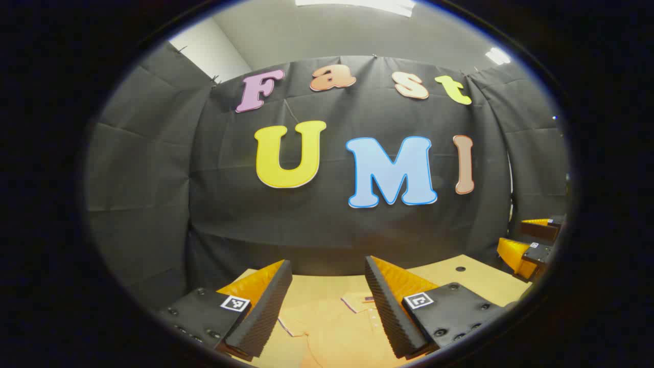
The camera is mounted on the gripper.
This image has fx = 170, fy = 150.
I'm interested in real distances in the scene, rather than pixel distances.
### Distance, the point at (200, 227) to the point at (457, 234)?
1.462 meters.

### Quick sanity check: the point at (200, 227) more than 0.5 meters out from the camera? (yes/no)
Yes.

### What's the camera's distance to the point at (367, 105)?
0.692 meters.

### How far does the point at (410, 199) lie from the point of view of this shot?
0.653 meters.

### Please report the distance between the lens and the point at (320, 270).
0.680 meters.

### what is distance of the point at (363, 158) to the camera
0.674 meters.

### need distance the point at (410, 199) to the point at (346, 234)
0.333 meters.

